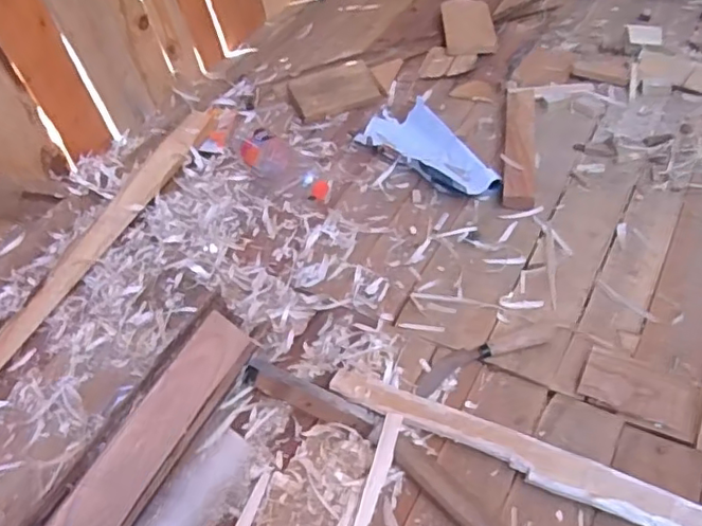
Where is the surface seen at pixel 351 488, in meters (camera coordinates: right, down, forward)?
(0.000, 0.242, 0.696)

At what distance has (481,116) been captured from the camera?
1132 mm

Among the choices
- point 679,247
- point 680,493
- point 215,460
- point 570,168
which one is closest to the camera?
point 215,460

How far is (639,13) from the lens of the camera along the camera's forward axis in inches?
52.03

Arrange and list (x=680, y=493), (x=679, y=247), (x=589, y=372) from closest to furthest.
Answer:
(x=680, y=493) → (x=589, y=372) → (x=679, y=247)

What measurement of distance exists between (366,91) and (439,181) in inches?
10.99

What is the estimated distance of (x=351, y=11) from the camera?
142.2cm

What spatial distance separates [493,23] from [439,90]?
9.08 inches

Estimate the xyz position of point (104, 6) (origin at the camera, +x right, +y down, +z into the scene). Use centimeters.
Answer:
(-38.3, -39.8, 102.0)

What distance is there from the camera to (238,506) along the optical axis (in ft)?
2.29

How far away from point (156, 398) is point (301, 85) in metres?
0.67

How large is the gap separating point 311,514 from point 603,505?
299mm

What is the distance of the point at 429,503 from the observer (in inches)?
27.16

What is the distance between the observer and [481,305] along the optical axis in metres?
0.85

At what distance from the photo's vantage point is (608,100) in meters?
1.14

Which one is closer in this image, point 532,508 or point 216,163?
point 532,508

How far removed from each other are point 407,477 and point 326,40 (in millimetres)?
979

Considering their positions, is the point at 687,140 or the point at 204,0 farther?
the point at 204,0

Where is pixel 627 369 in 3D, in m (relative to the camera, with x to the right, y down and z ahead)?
(0.332, 0.128, 0.774)

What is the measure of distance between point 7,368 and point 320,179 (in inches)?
19.91

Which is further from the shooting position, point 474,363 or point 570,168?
point 570,168

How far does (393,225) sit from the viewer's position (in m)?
0.97

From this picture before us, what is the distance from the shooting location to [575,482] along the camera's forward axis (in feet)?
2.17
